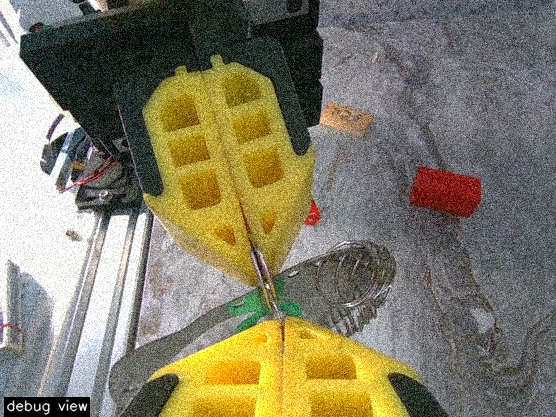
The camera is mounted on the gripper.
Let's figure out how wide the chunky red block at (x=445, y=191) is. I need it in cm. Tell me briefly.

I'd estimate 4.0 cm.

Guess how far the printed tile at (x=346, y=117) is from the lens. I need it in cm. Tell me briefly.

42.3 cm, roughly.

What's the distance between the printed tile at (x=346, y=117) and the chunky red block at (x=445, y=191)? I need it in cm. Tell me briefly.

That's roughly 15.7 cm.

